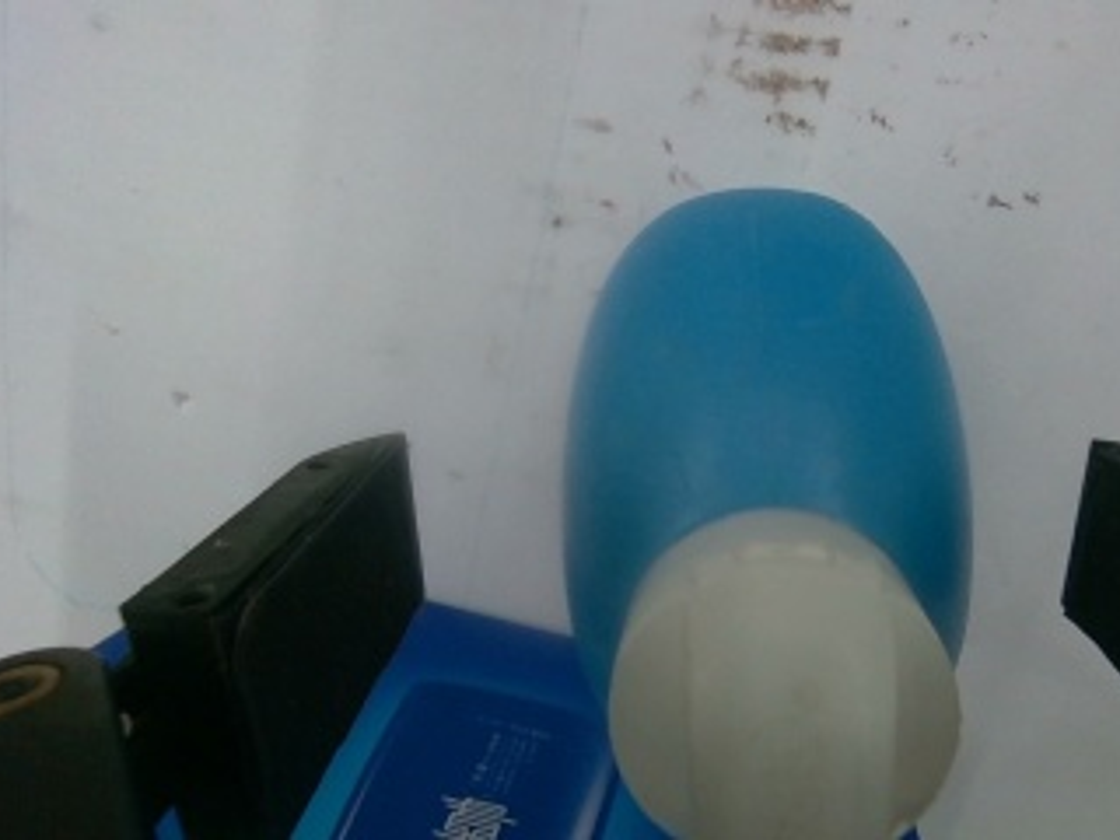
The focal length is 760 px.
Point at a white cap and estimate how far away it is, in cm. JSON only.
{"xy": [782, 691], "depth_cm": 6.4}
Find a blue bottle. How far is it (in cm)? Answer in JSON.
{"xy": [771, 484], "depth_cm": 8.1}
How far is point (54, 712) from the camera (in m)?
0.057
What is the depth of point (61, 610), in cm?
29.5
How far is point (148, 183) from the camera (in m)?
0.251
